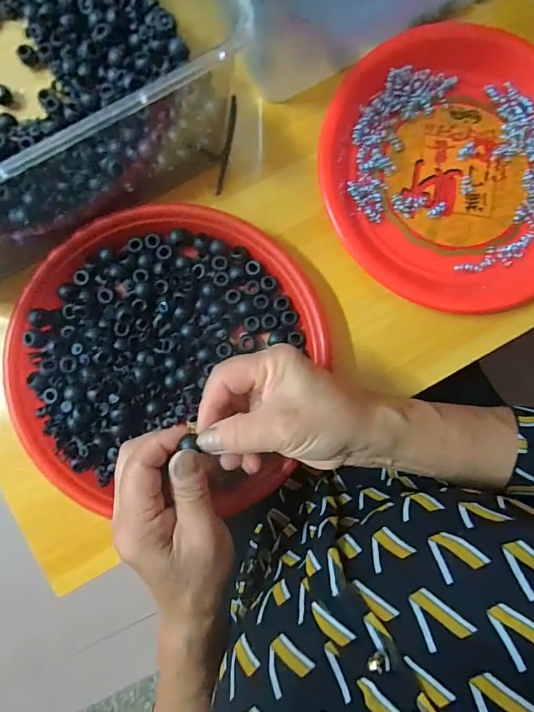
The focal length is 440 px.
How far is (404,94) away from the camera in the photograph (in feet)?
1.17

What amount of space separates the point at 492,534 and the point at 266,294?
0.731 ft

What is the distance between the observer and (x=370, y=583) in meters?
0.22

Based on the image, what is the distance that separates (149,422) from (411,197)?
28.1cm

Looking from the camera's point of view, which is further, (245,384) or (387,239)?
(387,239)

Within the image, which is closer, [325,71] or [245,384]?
[245,384]

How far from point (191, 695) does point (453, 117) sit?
471 millimetres

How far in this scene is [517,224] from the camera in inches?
14.03

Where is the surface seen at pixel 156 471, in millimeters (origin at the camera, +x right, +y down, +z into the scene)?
(-64, 68, 259)

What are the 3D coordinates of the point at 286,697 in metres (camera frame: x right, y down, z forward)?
(0.010, 0.162, 0.208)

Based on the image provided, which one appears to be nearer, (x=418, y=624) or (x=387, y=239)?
(x=418, y=624)

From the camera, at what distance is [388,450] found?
0.27 meters

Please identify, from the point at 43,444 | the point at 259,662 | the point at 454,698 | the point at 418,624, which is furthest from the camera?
the point at 43,444

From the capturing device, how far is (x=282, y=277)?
0.34 m

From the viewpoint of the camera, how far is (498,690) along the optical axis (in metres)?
0.17

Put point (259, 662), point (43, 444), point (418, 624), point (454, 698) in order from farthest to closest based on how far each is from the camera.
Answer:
point (43, 444), point (259, 662), point (418, 624), point (454, 698)

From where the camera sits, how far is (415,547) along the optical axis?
0.22m

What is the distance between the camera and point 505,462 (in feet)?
0.92

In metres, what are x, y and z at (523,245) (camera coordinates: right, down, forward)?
(0.215, -0.092, 0.352)

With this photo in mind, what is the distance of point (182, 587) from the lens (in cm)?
24.8

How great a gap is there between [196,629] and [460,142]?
16.17 inches

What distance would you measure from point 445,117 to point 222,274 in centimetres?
23.3

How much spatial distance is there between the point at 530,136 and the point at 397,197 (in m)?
0.12
